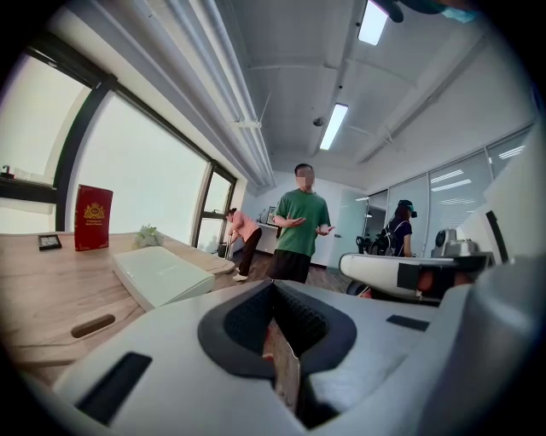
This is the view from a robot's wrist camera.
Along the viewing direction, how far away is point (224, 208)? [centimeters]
270.5 centimeters

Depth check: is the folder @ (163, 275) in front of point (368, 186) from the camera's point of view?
yes

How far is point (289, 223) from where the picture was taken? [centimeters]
105.7 centimeters

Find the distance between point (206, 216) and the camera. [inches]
83.2 inches

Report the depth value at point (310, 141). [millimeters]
3001 millimeters

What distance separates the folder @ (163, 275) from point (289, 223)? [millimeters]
898 millimeters

